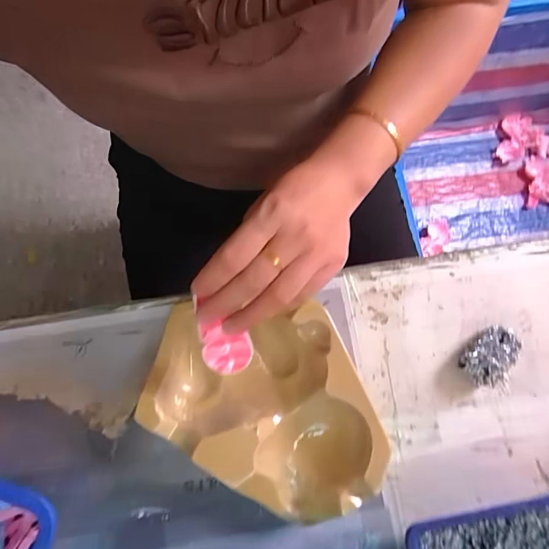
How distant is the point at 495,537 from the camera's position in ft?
0.950

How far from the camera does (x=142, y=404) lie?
27.8 centimetres

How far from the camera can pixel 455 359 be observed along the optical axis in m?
0.338

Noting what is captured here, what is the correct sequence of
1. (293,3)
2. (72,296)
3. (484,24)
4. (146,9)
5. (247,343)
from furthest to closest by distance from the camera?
1. (72,296)
2. (484,24)
3. (247,343)
4. (293,3)
5. (146,9)

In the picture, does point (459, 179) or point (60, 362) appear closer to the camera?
point (60, 362)

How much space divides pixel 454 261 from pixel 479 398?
124 mm

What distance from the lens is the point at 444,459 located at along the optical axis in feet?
1.047

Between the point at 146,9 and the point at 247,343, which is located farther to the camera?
the point at 247,343

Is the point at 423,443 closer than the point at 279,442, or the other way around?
the point at 279,442

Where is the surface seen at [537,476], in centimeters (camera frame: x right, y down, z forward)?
(22.1, 17.1, 31.8)

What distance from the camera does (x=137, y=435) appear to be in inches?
12.59

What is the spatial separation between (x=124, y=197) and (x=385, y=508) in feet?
1.578

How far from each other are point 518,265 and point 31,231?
3.909 ft

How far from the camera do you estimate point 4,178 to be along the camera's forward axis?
1112mm

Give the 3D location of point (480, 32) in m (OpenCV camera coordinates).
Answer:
(0.163, -0.191, 0.297)

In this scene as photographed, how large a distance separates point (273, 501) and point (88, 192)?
1.067 metres

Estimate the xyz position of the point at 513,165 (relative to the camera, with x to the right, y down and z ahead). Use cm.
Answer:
(72.1, -33.0, 113.6)

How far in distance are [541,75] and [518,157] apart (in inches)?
8.67

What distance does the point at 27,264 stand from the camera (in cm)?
106.7

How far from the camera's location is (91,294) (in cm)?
103.2

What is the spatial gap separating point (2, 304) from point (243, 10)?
44.16 inches

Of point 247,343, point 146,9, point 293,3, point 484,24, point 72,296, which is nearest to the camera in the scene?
point 146,9

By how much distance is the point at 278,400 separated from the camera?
29.8 cm
